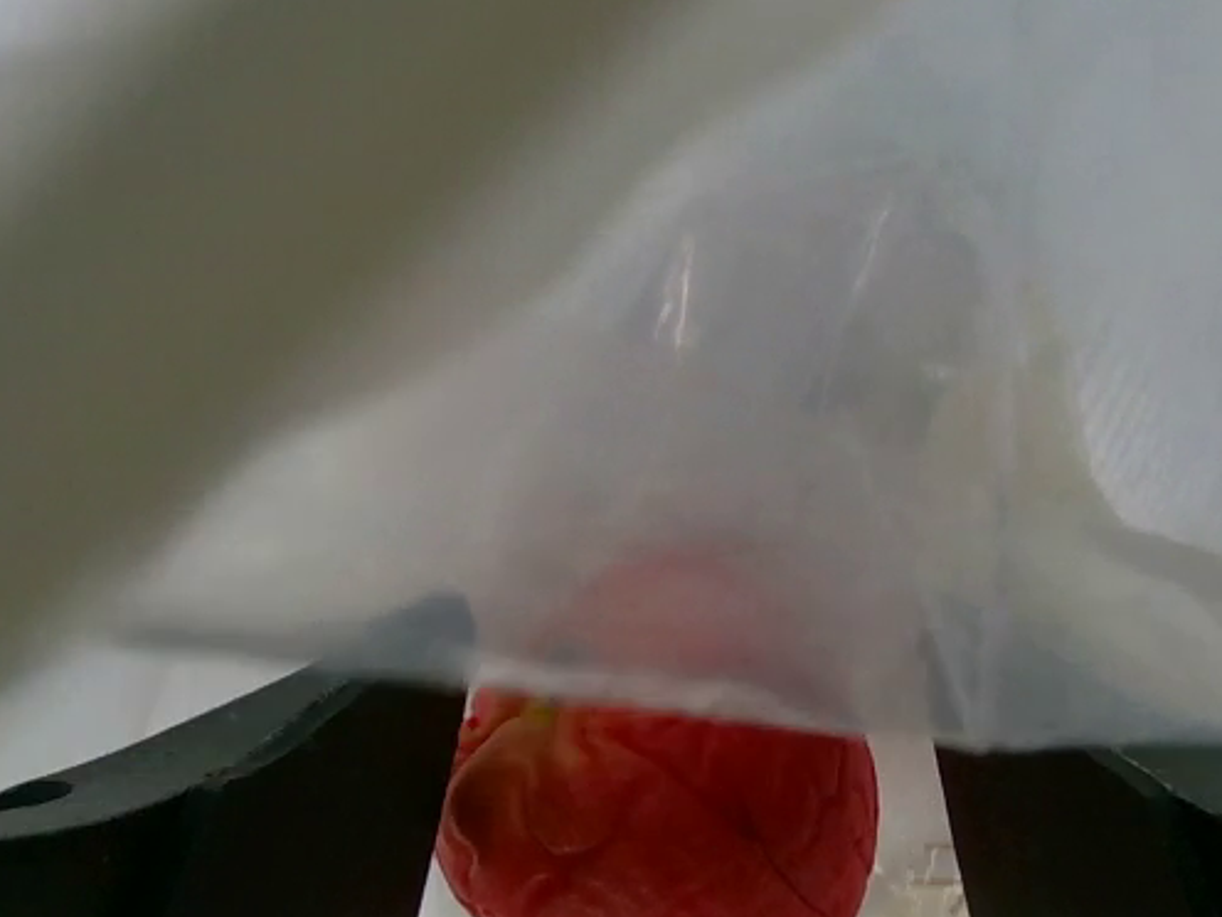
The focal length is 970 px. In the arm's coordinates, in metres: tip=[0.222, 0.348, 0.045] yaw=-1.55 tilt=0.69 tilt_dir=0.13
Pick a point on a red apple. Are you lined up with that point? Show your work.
Red apple: pixel (654, 866)
Where the gripper would land if lowered straight down: (705, 568)
Offset right in the image ≈ 0.000 m
Offset up in the image ≈ -0.022 m
Image right, in the arm's axes = (cos(yaw), sin(yaw)) = (cos(-1.55), sin(-1.55)) = (0.021, -1.000)
Image up, in the arm's axes = (-sin(yaw), cos(yaw)) = (1.000, 0.021)
Move = offset right · image right + offset up · image up = 0.000 · (0.021, -1.000) + (-0.022) · (1.000, 0.021) = (-0.022, 0.000) m
Goal = tip + move = (0.222, 0.348) + (-0.022, 0.000) = (0.200, 0.348) m
Length of the move = √((-0.022)² + 0.000²) = 0.022 m
Lined up (within 0.02 m)? 0.022 ≥ 0.02, so no
